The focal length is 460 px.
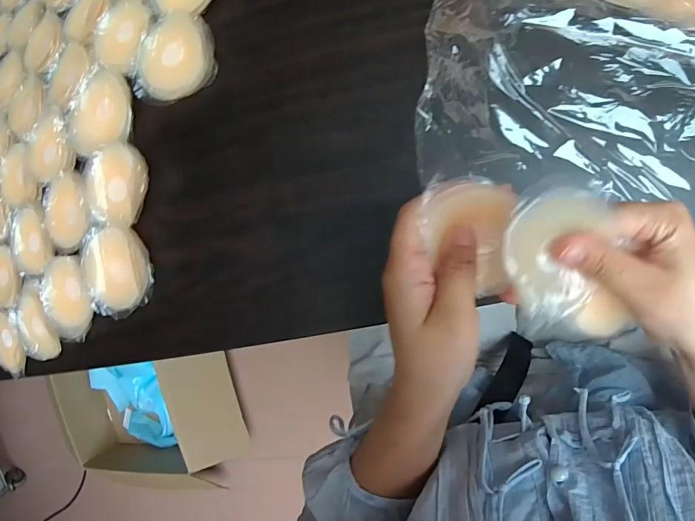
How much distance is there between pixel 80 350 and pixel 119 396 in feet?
3.37

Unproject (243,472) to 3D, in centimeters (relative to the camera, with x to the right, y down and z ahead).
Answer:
(-31.8, 57.6, 116.2)

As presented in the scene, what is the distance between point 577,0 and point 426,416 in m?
0.31

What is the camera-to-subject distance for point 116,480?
1447 millimetres

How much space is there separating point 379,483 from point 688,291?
0.735 feet

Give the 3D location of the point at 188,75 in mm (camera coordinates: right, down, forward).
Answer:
(-134, -143, 329)

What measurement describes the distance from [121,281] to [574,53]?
39.0 cm

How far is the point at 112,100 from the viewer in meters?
0.34

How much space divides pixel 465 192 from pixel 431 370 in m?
0.10

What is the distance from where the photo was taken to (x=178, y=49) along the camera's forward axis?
331 millimetres

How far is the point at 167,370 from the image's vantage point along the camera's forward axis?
102.4 cm

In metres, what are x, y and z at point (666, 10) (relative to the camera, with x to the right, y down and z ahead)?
(0.225, -0.196, 0.244)

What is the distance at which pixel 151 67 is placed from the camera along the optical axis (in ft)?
1.09

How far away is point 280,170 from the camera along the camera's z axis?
33.9 cm

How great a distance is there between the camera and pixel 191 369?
1054 mm

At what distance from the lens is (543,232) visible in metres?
0.19

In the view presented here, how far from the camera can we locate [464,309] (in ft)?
0.76
